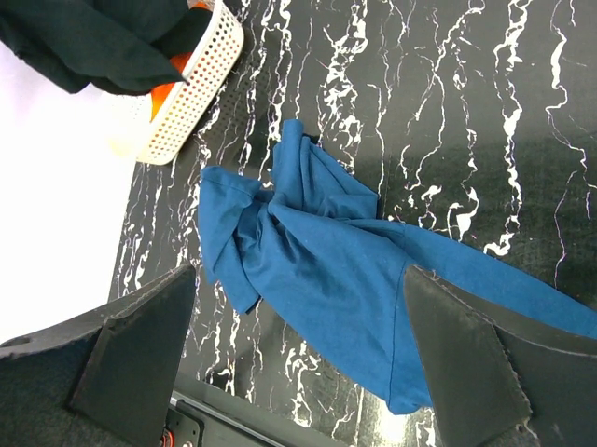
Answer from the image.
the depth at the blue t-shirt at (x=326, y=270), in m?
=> about 0.413 meters
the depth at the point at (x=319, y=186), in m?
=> about 0.467 meters
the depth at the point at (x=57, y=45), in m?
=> about 0.501 meters
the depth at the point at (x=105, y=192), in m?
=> about 0.788 meters
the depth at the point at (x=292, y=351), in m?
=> about 0.465 meters
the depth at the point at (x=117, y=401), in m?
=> about 0.088 meters
